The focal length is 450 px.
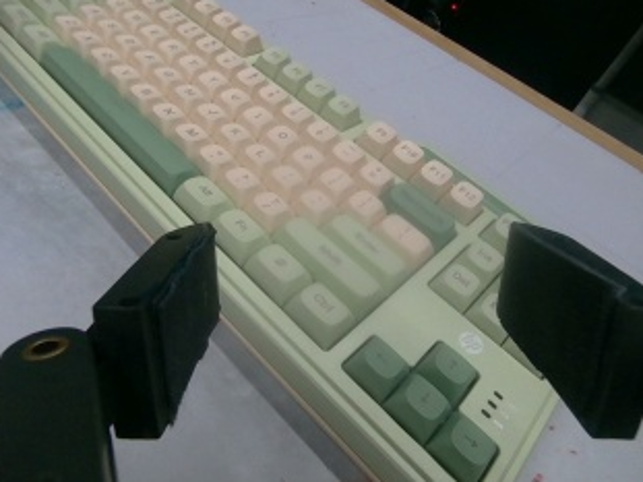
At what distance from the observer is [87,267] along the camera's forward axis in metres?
0.18

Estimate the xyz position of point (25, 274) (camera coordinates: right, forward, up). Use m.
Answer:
(-0.115, 0.175, -0.013)

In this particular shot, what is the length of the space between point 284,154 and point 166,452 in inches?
5.51

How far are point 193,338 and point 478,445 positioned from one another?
0.11 meters

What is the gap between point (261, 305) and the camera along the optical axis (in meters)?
0.17

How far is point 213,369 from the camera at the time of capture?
0.17 m

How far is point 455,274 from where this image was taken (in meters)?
0.19

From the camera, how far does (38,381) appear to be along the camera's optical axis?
6.0 cm

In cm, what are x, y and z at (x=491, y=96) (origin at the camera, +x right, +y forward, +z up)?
(15.6, 41.1, 13.3)

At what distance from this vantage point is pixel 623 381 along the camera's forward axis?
7.1 cm

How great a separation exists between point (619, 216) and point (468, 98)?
157 mm

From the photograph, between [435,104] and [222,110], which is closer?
[222,110]

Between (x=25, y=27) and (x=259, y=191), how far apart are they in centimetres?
16.2

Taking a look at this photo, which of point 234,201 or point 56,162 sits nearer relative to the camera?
point 234,201

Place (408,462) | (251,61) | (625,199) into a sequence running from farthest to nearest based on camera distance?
(625,199), (251,61), (408,462)

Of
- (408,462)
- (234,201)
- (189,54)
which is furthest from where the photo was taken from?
(189,54)

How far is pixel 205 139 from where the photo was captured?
21.4 centimetres

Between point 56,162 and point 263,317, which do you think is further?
point 56,162

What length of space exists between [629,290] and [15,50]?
288mm

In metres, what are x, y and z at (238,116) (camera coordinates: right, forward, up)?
(-0.043, 0.235, 0.065)

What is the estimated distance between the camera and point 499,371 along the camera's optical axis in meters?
0.17

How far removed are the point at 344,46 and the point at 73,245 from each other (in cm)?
30.5

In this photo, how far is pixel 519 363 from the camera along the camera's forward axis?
0.581 ft
